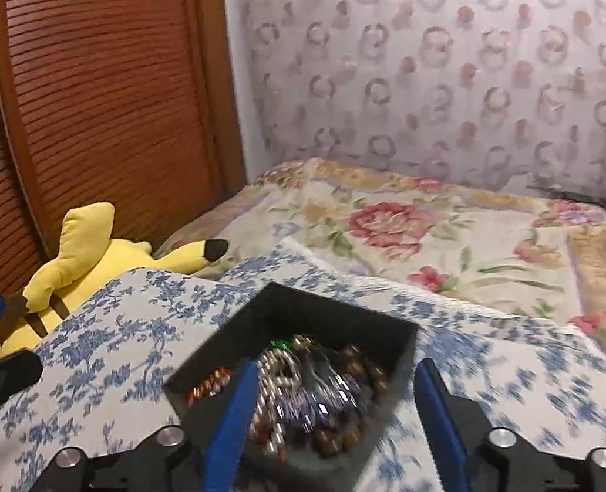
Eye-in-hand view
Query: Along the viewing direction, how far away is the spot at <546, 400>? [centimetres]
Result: Its depth is about 21.3 cm.
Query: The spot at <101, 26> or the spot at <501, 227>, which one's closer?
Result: The spot at <101, 26>, it seems.
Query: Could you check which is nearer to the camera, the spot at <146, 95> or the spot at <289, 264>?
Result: the spot at <289, 264>
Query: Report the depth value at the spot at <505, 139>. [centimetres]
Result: The camera is 167.2 cm from the spot at <505, 139>.
